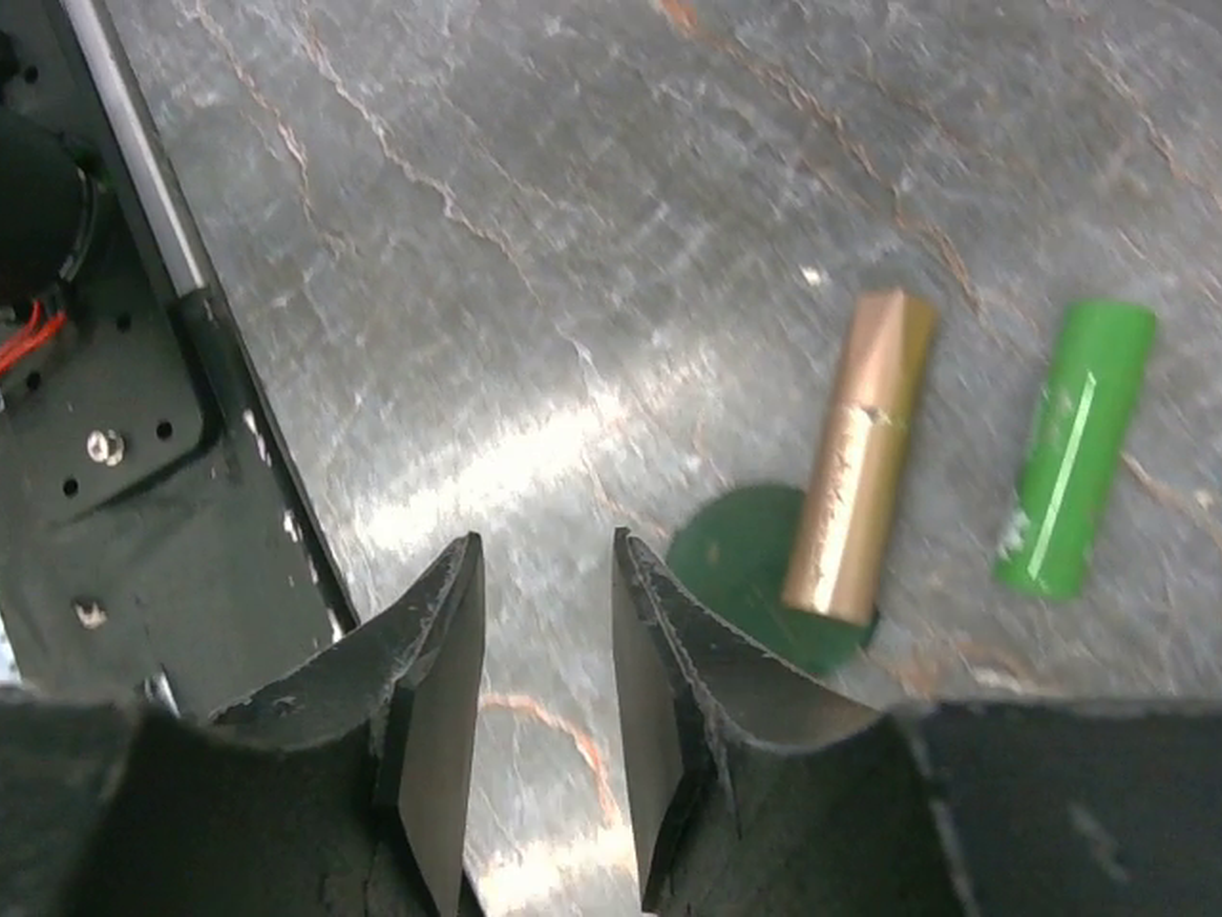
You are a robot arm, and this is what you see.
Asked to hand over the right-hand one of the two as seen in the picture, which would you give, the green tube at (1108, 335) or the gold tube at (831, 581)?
the green tube

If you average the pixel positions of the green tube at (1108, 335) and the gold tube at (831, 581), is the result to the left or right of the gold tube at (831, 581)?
right

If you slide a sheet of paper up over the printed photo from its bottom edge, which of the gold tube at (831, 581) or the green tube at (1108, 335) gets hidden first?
the gold tube

